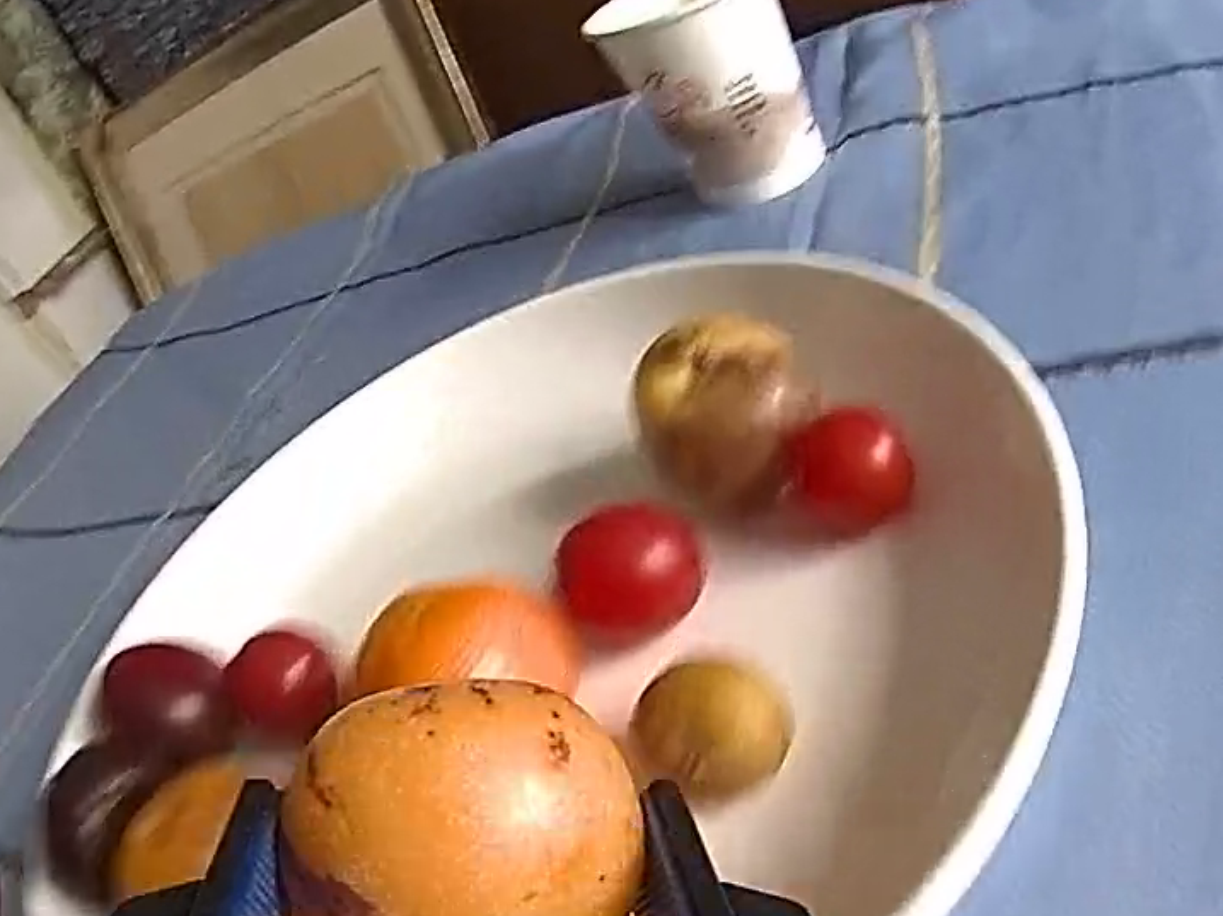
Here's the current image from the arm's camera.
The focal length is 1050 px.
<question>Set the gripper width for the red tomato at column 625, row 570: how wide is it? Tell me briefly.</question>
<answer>Somewhere near 3.2 cm.</answer>
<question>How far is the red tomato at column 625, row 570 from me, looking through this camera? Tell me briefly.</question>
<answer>Maybe 21.9 cm.</answer>
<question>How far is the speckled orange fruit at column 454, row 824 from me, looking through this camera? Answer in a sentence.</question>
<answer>I'd estimate 10.2 cm.</answer>
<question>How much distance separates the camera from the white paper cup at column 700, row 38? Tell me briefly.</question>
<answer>Roughly 32.8 cm from the viewpoint.</answer>
